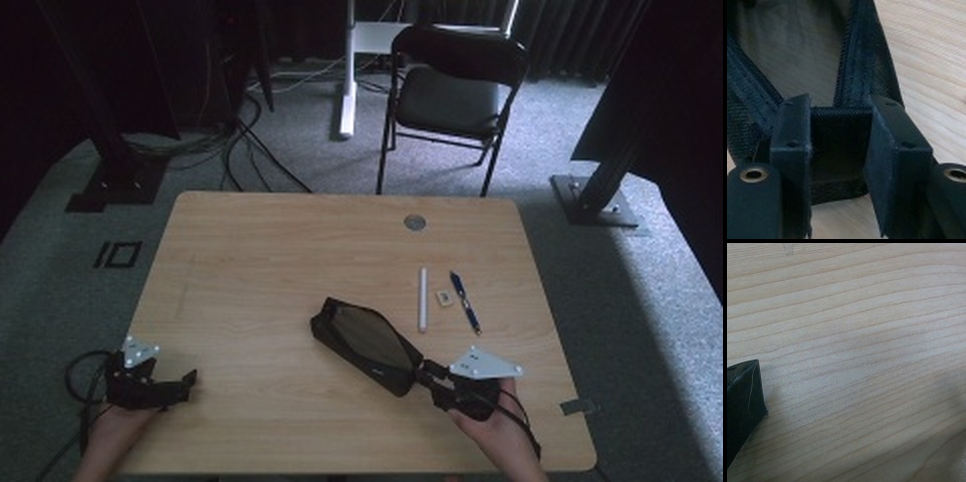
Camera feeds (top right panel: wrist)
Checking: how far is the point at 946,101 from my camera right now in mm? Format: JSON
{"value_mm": 210}
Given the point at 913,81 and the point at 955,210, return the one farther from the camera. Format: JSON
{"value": "point at 913,81"}
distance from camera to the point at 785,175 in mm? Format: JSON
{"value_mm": 75}
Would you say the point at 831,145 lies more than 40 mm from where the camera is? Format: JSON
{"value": true}
